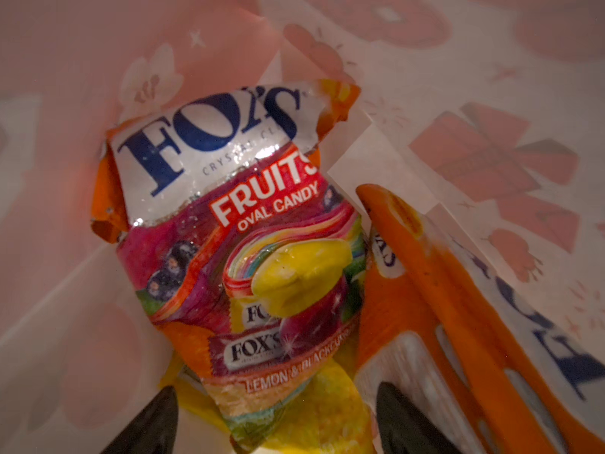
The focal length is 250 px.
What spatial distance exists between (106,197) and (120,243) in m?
0.014

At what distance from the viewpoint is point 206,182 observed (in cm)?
7.8

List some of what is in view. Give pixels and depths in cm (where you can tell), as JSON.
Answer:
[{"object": "multicolour candy packet", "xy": [256, 243], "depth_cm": 8.4}, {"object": "orange packet", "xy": [434, 294]}]

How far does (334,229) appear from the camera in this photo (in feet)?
0.306

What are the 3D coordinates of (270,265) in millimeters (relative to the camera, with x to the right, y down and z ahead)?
(-11, 13, 85)

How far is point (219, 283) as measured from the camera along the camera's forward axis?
0.266 ft

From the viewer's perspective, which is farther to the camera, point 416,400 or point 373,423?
point 373,423

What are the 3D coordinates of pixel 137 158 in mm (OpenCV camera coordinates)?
(-50, -19, 74)

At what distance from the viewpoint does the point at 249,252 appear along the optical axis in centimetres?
8.3

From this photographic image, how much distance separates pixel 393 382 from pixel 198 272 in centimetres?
7.3

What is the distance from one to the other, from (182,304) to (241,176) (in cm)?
4.3

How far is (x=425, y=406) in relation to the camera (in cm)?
7.3

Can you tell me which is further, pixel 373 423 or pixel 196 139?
pixel 373 423

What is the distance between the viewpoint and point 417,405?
76 mm

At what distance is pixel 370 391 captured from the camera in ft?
0.304

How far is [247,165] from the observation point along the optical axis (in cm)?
8.1
